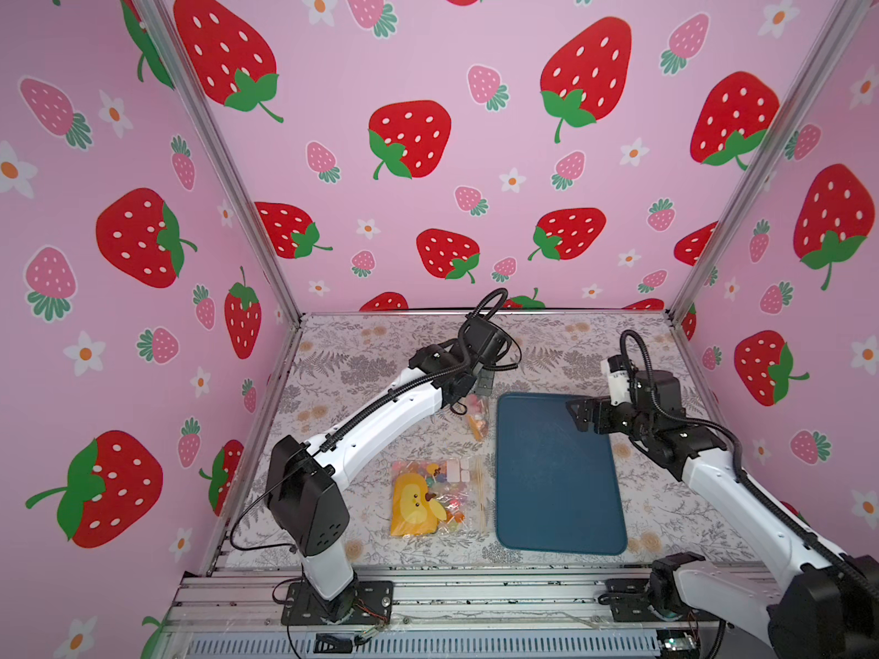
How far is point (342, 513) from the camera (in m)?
0.478
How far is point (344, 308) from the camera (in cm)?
127.3
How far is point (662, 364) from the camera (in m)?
1.129
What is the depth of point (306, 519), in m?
0.448
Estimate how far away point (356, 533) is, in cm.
84.2
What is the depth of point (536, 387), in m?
1.075
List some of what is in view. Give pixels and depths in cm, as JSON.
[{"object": "aluminium base rail frame", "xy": [574, 603], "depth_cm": 76.9}]
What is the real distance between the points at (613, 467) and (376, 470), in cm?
54.8
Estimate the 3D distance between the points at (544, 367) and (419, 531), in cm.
54.0
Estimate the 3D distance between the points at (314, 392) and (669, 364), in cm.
98.0
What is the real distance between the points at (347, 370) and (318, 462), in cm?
68.6
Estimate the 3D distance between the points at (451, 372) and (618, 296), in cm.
89.7
